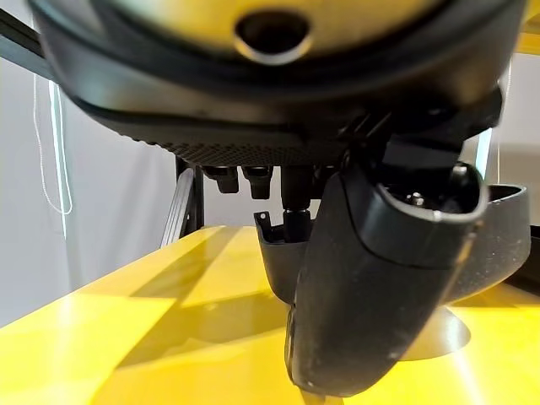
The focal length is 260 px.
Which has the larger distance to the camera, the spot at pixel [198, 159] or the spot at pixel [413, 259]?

spot at pixel [198, 159]

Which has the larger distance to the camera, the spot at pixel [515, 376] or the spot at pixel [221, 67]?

spot at pixel [515, 376]

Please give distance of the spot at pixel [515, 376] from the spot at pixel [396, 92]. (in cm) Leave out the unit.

16.4

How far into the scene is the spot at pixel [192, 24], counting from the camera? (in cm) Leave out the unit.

4.1

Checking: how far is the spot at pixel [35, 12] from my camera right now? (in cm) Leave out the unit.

4.1

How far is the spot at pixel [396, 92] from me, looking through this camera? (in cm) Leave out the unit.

5.0

